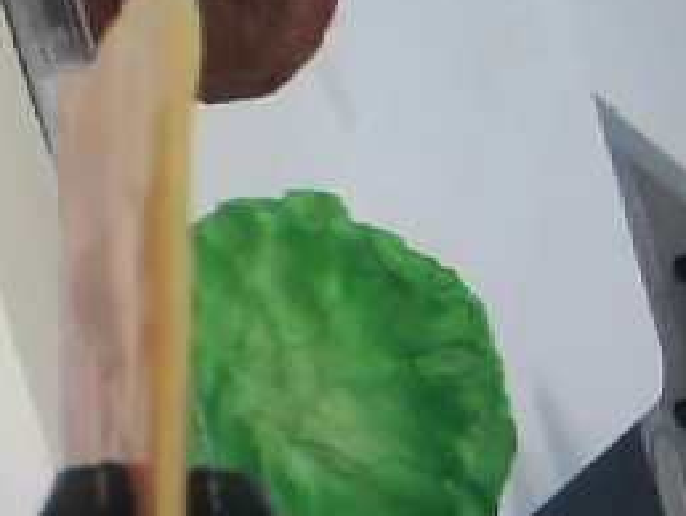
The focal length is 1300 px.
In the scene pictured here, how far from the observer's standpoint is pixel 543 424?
2.031 feet

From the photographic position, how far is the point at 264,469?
387mm

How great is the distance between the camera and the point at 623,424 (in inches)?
27.22

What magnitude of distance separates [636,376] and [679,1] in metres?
0.434

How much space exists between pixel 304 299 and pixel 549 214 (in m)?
0.313

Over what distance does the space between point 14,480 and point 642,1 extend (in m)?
0.749

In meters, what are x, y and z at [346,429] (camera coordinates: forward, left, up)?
(0.375, -0.001, -0.049)

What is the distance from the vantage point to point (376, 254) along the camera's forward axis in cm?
35.4

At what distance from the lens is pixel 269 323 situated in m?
0.376

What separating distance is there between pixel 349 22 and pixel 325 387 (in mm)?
205

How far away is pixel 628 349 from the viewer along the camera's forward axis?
2.345 ft

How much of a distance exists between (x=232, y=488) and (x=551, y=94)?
0.597 metres

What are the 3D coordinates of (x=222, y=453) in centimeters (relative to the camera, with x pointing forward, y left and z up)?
(38.3, 3.5, -5.7)

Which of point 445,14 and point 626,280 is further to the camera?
point 626,280

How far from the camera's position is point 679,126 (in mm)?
1006

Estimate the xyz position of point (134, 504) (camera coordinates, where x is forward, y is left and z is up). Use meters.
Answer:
(0.105, 0.017, -0.020)

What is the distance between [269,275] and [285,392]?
35 mm

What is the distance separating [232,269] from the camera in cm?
37.7

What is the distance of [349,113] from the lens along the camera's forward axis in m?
0.520
